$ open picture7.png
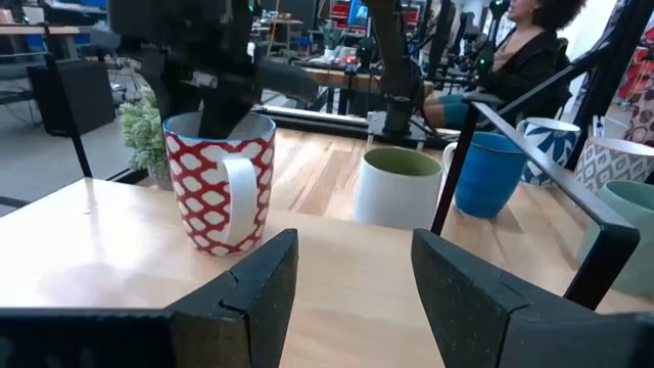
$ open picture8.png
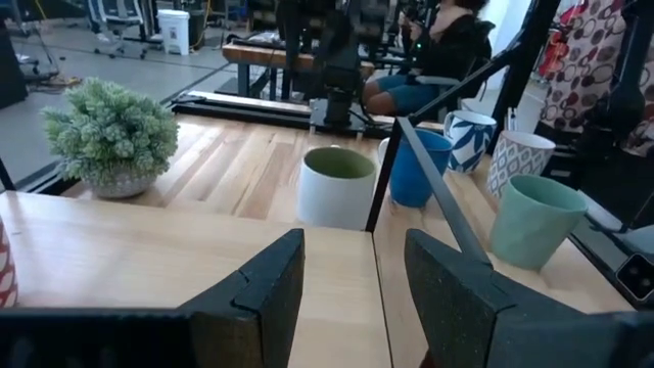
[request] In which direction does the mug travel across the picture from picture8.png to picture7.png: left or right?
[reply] left
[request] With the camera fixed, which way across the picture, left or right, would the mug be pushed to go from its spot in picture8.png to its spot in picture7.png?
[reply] left
